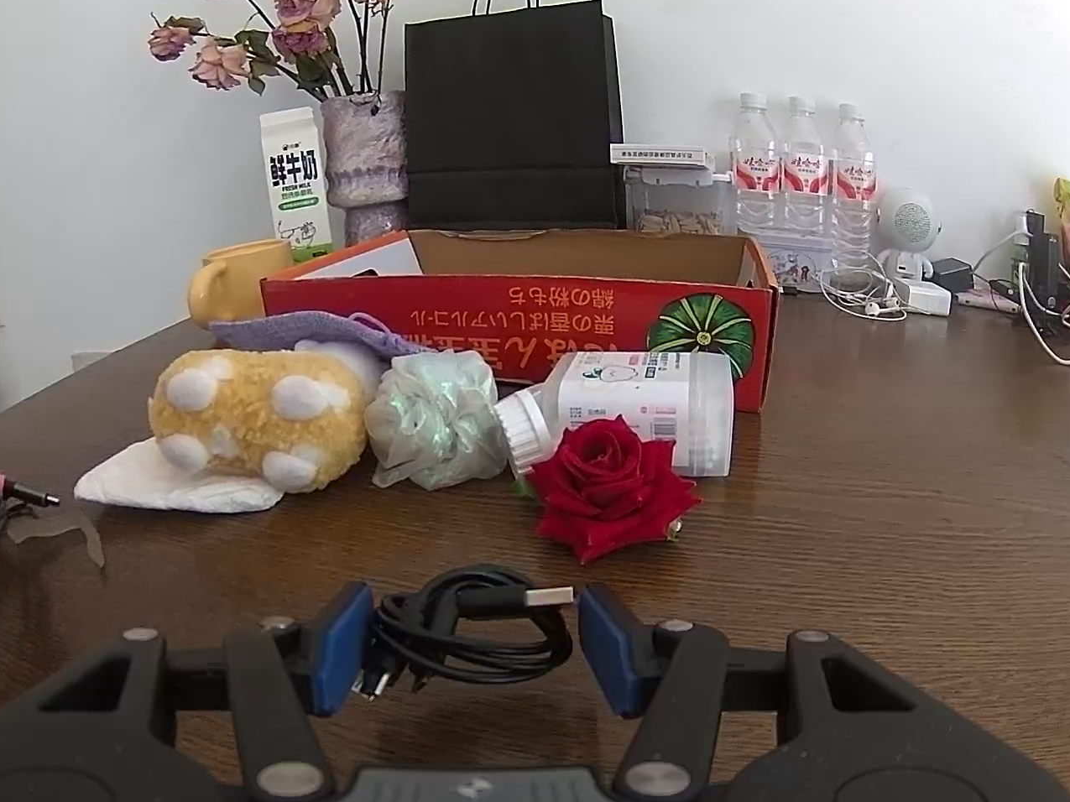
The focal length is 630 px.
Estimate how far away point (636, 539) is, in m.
0.21
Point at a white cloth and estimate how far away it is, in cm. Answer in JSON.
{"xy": [174, 488], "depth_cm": 26.1}
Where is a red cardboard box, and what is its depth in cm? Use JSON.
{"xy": [519, 325], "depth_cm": 34.7}
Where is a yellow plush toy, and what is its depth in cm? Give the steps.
Position in the image: (258, 419)
Endpoints: (263, 351), (263, 480)
Apparent size = 480 - 351 = 129 px
True size ≈ 5.6 cm
Depth = focal length · true size / apparent size = 630 · 5.6 / 129 = 27.3 cm
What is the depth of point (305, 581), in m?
0.22
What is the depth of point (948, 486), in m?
0.24
